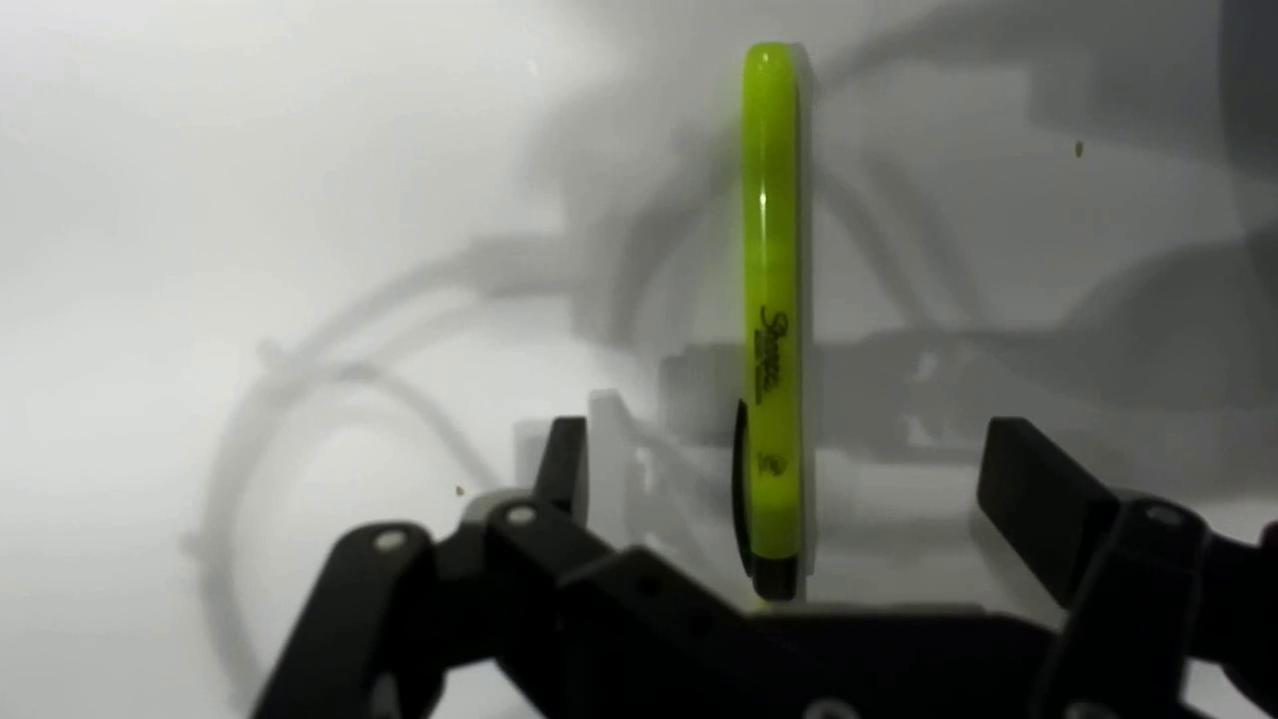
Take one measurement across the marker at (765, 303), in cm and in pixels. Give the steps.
Actual size ≈ 13.7 cm
Opposite edges: (763, 44), (769, 599)
Apparent size = √((769 − 763)² + (599 − 44)²) = 555 px
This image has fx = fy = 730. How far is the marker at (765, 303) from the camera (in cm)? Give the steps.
Distance = focal length × actual size ÷ apparent size = 730 × 13.7 ÷ 555 = 18.0 cm
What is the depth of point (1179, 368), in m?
0.185
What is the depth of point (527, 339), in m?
0.186
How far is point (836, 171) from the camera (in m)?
0.173
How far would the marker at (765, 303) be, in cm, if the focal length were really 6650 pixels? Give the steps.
Distance = focal length × actual size ÷ apparent size = 6650 × 13.7 ÷ 555 = 164.2 cm
